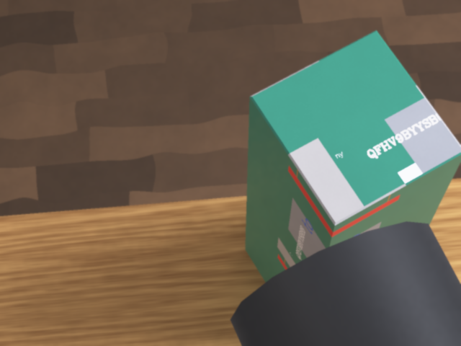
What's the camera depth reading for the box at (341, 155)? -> 17.7 inches
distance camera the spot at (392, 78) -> 18.2 inches
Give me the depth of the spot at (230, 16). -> 68.8 inches
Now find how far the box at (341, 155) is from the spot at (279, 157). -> 1.2 inches
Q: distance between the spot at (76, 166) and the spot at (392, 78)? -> 48.1 inches
